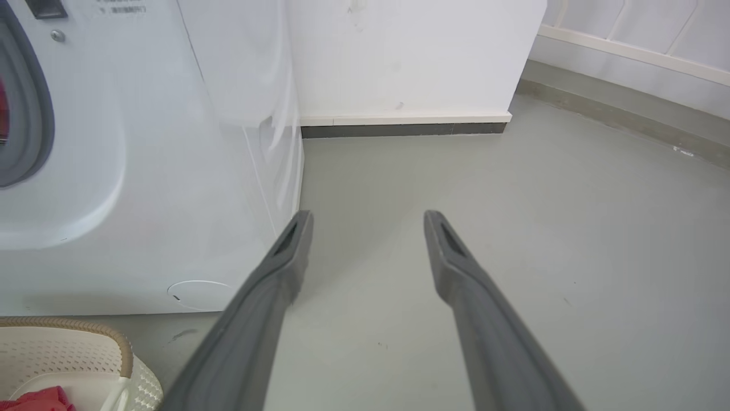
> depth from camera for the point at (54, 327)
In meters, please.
0.343 m
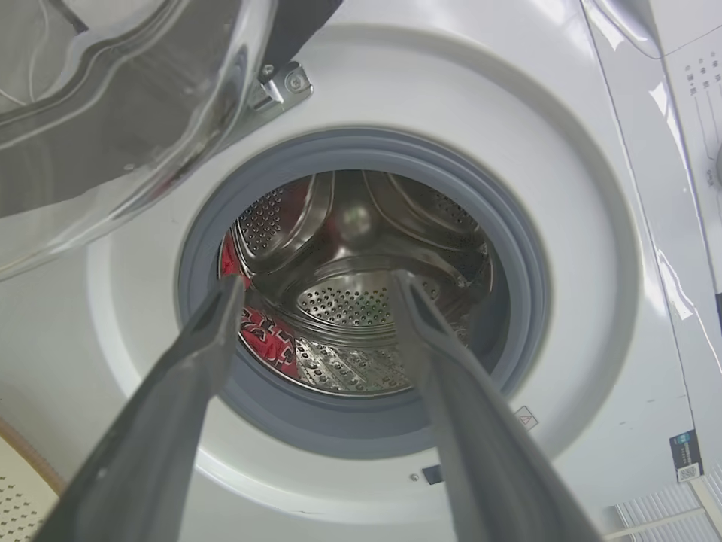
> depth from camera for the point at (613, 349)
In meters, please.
0.353 m
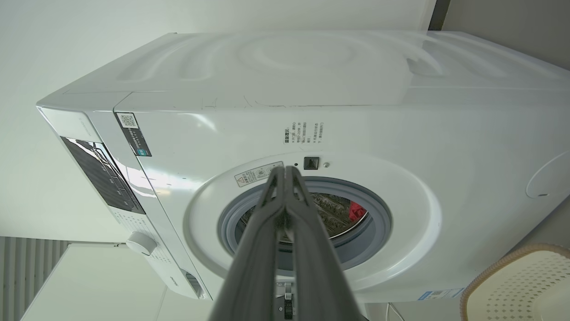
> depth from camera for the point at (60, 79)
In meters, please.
0.800 m
